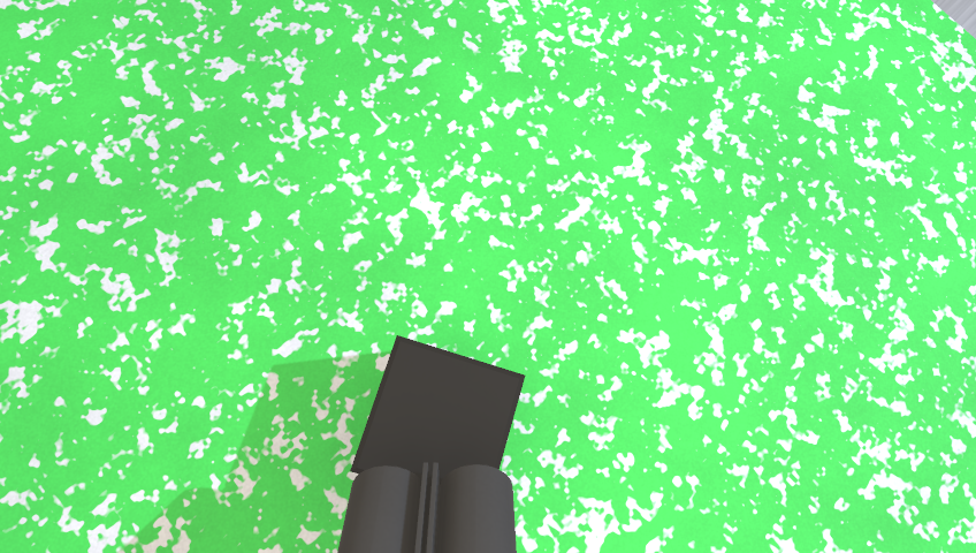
fingertips to the point at (778, 115) under 30 cm? (Y/N)
=> Y
What's the camera's distance to the cube, in cm? Leave out the unit.
=> 11.9
Where does the point at (302, 58) sit laterally compared with the fingertips, in cm? Leave out the unit. Positive means right.
=> -4.2
Work out how far the gripper fingertips are from the point at (376, 15). Use cm. Leave out the unit.
=> 13.8
Give me the depth of the point at (302, 58). Use cm. Leave out the unit.
=> 16.7
